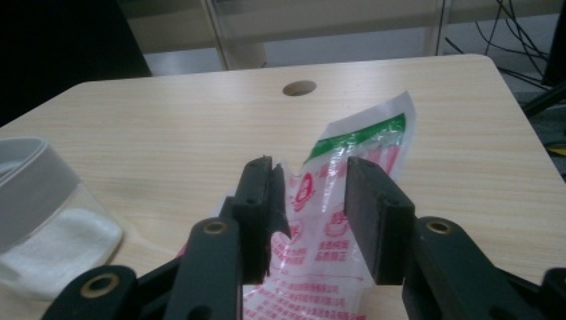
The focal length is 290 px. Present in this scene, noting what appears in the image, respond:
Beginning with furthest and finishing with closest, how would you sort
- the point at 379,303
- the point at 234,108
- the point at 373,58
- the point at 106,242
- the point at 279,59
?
the point at 279,59
the point at 373,58
the point at 234,108
the point at 106,242
the point at 379,303

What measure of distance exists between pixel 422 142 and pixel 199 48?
177.7cm

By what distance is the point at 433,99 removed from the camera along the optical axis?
33.7cm

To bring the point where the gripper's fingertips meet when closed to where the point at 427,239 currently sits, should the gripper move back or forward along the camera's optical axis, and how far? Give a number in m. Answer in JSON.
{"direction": "back", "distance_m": 0.050}

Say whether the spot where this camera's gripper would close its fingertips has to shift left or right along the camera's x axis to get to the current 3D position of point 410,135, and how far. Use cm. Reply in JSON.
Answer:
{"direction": "right", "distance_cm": 6.3}

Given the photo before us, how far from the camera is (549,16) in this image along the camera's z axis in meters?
1.30

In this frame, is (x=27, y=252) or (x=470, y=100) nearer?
(x=27, y=252)

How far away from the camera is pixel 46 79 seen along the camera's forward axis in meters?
1.03

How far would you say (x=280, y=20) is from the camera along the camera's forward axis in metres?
1.60

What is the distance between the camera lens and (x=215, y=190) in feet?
0.94

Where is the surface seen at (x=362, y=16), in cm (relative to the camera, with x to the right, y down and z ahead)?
(41.5, -74.4, 149.8)

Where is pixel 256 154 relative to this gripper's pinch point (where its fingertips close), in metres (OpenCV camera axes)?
(-0.037, -0.013, 0.206)

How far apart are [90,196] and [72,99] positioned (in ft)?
1.49

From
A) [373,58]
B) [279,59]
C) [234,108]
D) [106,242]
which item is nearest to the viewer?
[106,242]

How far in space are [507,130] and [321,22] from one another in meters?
1.48

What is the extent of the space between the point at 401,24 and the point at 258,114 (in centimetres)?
141.1

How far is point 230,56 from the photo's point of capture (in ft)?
5.86

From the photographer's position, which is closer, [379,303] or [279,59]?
[379,303]

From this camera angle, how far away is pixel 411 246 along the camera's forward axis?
69 mm

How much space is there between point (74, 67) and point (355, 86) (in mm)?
1203

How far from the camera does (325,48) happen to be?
232.7cm

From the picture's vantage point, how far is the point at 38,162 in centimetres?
18.6

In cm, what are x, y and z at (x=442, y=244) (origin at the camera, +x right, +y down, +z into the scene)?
(3.4, 1.8, 6.1)

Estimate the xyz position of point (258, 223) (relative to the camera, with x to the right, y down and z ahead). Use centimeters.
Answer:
(-0.6, 1.6, 7.2)

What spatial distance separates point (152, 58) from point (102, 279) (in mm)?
2635

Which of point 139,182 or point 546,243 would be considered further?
point 139,182

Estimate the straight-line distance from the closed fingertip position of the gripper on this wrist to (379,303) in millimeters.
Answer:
115
